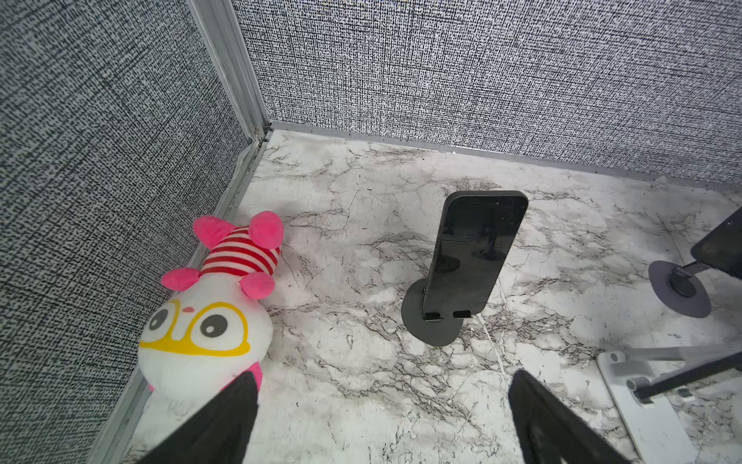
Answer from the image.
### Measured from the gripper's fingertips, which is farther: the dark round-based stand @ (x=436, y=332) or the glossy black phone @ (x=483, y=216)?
The dark round-based stand

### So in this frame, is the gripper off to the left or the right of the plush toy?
Right

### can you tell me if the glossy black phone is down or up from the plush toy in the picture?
Up

